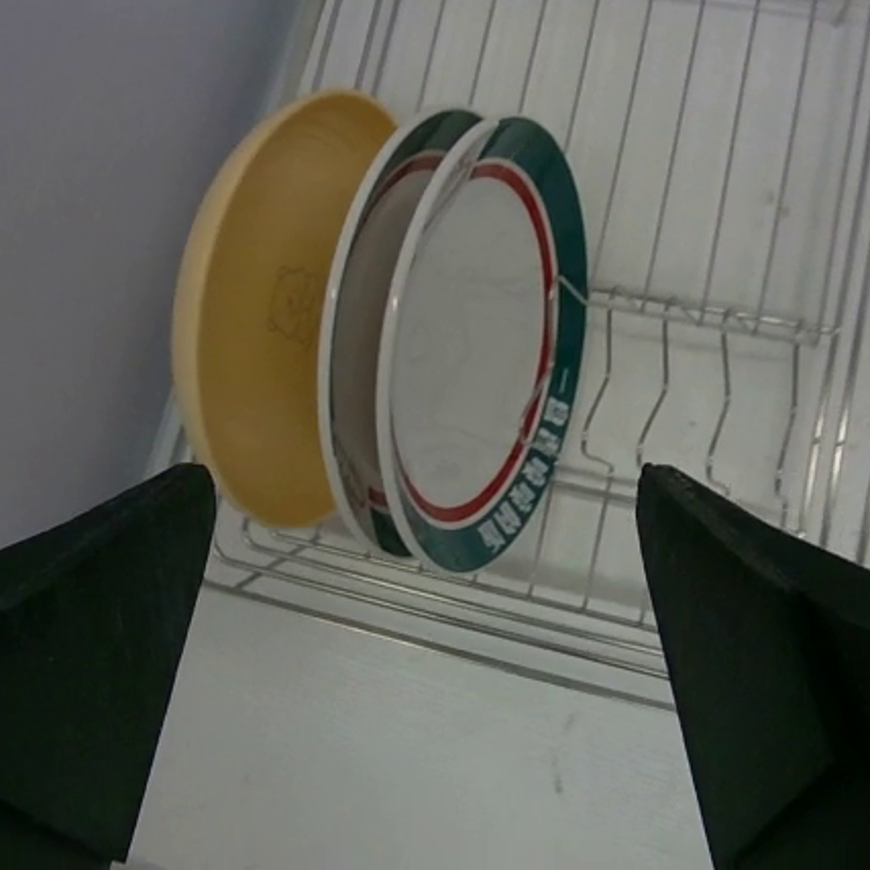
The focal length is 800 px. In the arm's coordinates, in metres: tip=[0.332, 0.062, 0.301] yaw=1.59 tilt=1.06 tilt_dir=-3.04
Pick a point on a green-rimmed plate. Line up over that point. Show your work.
Green-rimmed plate: at (455, 481)
Spot straight below the gripper: (517, 509)
Gap right in the picture ≈ -0.025 m
Gap up in the picture ≈ 0.011 m
Picture right, in the arm's axes = (cos(yaw), sin(yaw)) = (cos(1.59), sin(1.59)) = (-0.019, 1.000)
Picture up, in the arm's axes = (-sin(yaw), cos(yaw)) = (-1.000, -0.019)
Move = gap right × picture right + gap up × picture up = -0.025 × (-0.019, 1.000) + 0.011 × (-1.000, -0.019) = (-0.011, -0.025) m
Target = tip + move = (0.332, 0.062) + (-0.011, -0.025) = (0.321, 0.037) m
Length of the move = √((-0.011)² + (-0.025)²) = 0.027 m
Lined up to begin with (within 0.02 m)? 0.027 ≥ 0.02, so no
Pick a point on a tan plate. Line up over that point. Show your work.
Tan plate: at (259, 247)
Spot straight below the gripper: (517, 509)
Gap right in the picture ≈ -0.097 m
Gap up in the picture ≈ 0.105 m
Picture right, in the arm's axes = (cos(yaw), sin(yaw)) = (cos(1.59), sin(1.59)) = (-0.019, 1.000)
Picture up, in the arm's axes = (-sin(yaw), cos(yaw)) = (-1.000, -0.019)
Move = gap right × picture right + gap up × picture up = -0.097 × (-0.019, 1.000) + 0.105 × (-1.000, -0.019) = (-0.103, -0.099) m
Target = tip + move = (0.332, 0.062) + (-0.103, -0.099) = (0.229, -0.037) m
Length of the move = √((-0.103)² + (-0.099)²) = 0.143 m
Lined up to begin with (within 0.02 m)? 0.143 ≥ 0.02, so no
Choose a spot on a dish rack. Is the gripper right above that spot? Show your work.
Dish rack: at (748, 66)
Spot straight below the gripper: (517, 509)
Gap right in the picture ≈ 0.136 m
Gap up in the picture ≈ 0.255 m
Picture right, in the arm's axes = (cos(yaw), sin(yaw)) = (cos(1.59), sin(1.59)) = (-0.019, 1.000)
Picture up, in the arm's axes = (-sin(yaw), cos(yaw)) = (-1.000, -0.019)
Move = gap right × picture right + gap up × picture up = 0.136 × (-0.019, 1.000) + 0.255 × (-1.000, -0.019) = (-0.258, 0.131) m
Target = tip + move = (0.332, 0.062) + (-0.258, 0.131) = (0.074, 0.193) m
Length of the move = √((-0.258)² + 0.131²) = 0.289 m
Lined up (within 0.02 m)? 0.289 ≥ 0.02, so no
